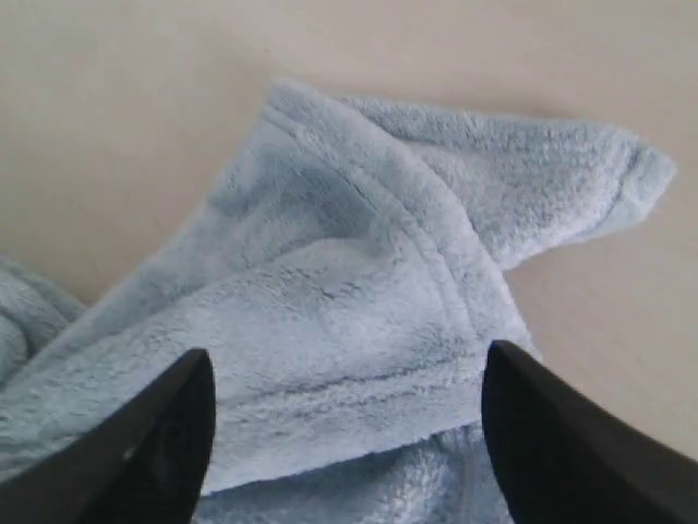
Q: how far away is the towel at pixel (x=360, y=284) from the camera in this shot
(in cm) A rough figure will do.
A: Roughly 18 cm.
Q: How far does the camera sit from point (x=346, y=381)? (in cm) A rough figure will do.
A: Roughly 18 cm.
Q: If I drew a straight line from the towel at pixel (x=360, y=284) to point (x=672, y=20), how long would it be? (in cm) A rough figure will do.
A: Roughly 16 cm.
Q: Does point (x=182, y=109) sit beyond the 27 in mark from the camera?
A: No.
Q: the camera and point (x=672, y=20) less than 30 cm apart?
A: Yes.
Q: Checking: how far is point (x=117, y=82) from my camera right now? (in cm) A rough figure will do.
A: Roughly 31 cm.
